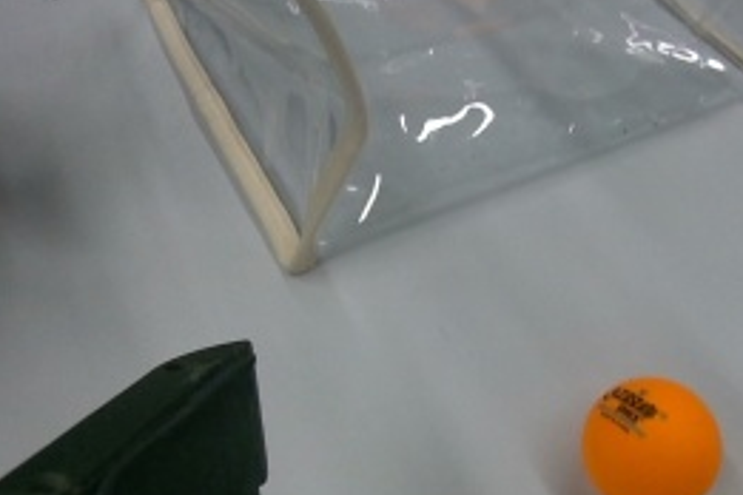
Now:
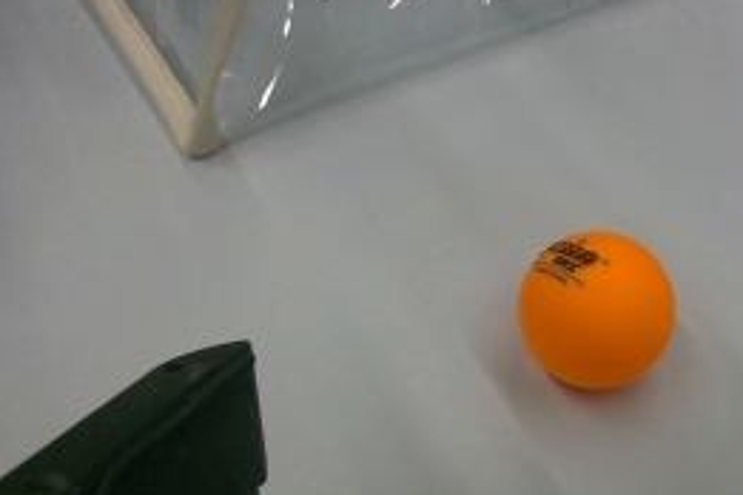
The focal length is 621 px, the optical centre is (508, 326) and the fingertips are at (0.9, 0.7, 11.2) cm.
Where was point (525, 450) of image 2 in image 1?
out of view
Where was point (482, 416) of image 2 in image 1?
out of view
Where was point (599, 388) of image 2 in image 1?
out of view
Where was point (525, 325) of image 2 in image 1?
[588, 459]
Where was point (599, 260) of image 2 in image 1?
[658, 413]
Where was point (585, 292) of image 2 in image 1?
[645, 441]
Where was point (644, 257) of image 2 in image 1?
[697, 410]
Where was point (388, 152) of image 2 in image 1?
[464, 274]
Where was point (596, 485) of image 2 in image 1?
out of view
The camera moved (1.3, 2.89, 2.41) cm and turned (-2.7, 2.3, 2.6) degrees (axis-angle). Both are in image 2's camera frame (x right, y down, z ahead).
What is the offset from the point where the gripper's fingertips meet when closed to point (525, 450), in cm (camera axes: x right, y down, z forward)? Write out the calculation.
In image 1: out of view, so can't triangulate
Depth ≈ 15.9 cm
Right of the camera = (x − centre x) × depth ÷ focal length = (525 − 508) × 15.9 ÷ 621 = 0.4 cm
Down from the camera = (y − centre y) × depth ÷ focal length = (450 − 326) × 15.9 ÷ 621 = 3.2 cm
From the fingertips = (right, down, depth) − fingertips = (0.4, 3.2, 15.9) − (0.9, 0.7, 11.2) = (-0.5, 2.5, 4.7) cm
Between the fingers? no
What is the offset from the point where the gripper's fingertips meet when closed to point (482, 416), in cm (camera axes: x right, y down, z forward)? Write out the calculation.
In image 1: out of view, so can't triangulate
Depth ≈ 16.3 cm
Right of the camera = (x − centre x) × depth ÷ focal length = (482 − 508) × 16.3 ÷ 621 = -0.7 cm
Down from the camera = (y − centre y) × depth ÷ focal length = (416 − 326) × 16.3 ÷ 621 = 2.4 cm
From the fingertips = (right, down, depth) − fingertips = (-0.7, 2.4, 16.3) − (0.9, 0.7, 11.2) = (-1.6, 1.7, 5.1) cm
Between the fingers? no
